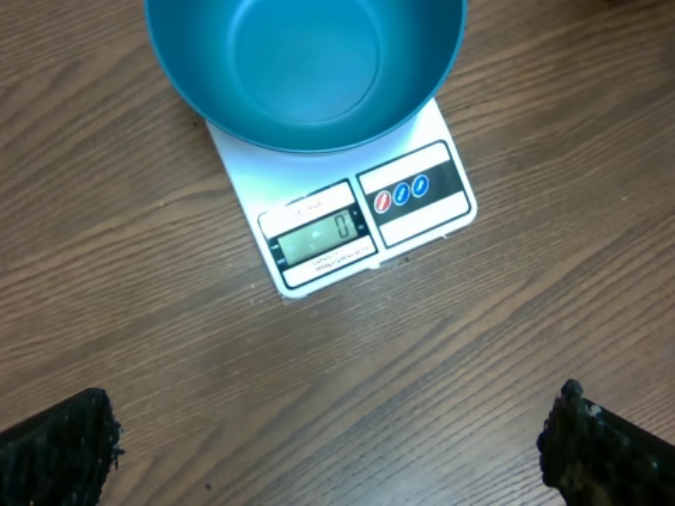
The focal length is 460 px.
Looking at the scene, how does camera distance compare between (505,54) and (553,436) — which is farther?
(505,54)

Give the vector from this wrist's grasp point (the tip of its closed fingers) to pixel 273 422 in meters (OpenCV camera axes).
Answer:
(-0.045, 0.086, 0.227)

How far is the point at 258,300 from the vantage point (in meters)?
0.326

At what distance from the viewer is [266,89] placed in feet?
1.005

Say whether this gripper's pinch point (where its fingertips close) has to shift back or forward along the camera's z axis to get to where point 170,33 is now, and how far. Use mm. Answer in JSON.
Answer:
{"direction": "forward", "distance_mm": 152}

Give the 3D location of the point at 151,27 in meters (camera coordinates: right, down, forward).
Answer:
(-0.094, -0.114, 0.229)

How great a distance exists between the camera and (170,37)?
0.808ft

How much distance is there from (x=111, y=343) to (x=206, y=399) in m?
0.077

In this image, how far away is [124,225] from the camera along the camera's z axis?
0.324 m

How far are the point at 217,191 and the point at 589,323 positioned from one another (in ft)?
0.957

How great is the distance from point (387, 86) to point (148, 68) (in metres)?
0.175

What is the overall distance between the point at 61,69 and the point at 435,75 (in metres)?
0.268

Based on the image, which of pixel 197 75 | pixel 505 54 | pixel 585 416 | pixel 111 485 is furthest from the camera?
pixel 505 54

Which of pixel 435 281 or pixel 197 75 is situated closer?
pixel 197 75

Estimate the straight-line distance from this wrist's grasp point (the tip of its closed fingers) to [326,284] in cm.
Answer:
22.1

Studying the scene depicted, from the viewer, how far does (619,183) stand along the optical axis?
346mm

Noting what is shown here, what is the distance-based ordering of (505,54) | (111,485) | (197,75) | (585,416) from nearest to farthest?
(585,416)
(197,75)
(111,485)
(505,54)

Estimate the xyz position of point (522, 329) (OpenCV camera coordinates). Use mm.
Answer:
(136, 56, 335)

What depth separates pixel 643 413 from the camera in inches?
13.24

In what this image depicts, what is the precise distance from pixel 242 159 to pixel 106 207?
10.6cm

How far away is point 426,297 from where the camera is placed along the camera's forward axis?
1.091 feet

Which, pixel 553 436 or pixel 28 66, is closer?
pixel 553 436

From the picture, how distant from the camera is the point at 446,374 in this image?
13.00 inches

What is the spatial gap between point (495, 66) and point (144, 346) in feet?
1.084

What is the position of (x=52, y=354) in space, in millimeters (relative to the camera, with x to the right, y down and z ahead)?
(-198, 71, 316)

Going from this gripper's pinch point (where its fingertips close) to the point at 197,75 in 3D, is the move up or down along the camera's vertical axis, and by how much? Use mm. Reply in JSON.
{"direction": "up", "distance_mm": 138}

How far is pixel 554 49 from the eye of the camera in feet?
1.145
